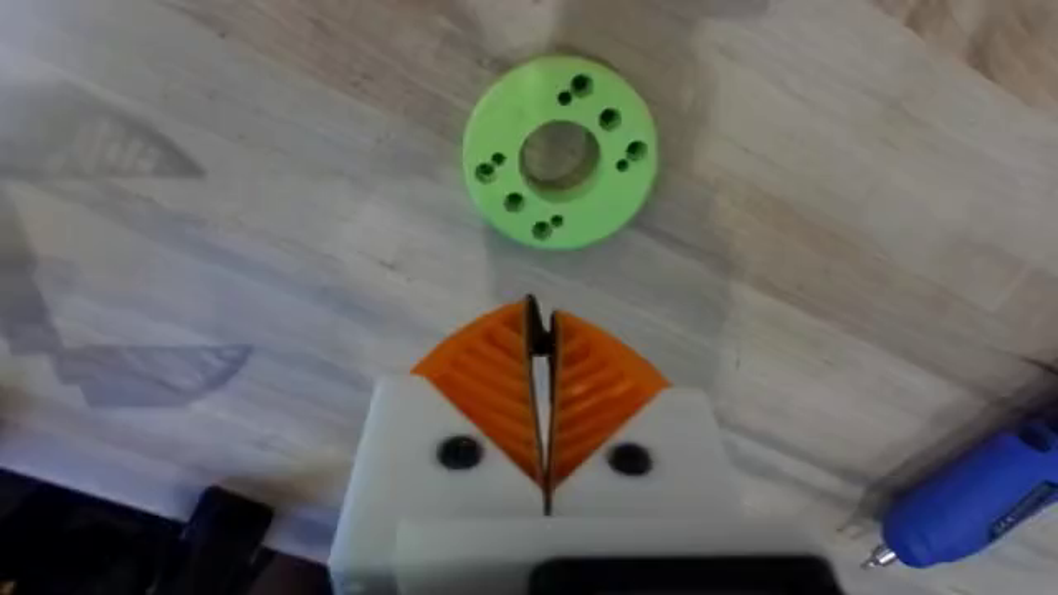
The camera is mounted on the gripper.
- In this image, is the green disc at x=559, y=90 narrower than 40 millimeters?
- no
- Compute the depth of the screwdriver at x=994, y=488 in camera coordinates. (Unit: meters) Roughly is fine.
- ~0.35 meters
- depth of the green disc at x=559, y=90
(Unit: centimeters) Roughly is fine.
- ~25 centimeters
